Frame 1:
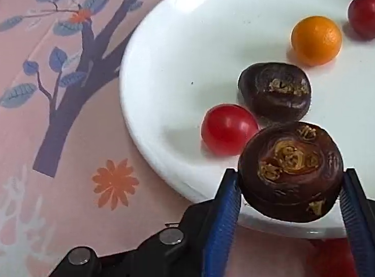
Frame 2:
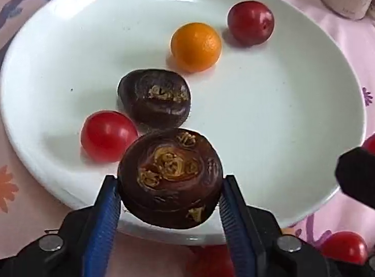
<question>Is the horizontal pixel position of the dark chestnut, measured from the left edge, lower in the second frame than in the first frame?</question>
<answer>Yes</answer>
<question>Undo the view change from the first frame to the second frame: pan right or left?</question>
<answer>Left</answer>
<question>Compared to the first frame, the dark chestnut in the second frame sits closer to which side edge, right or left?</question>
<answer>Left</answer>
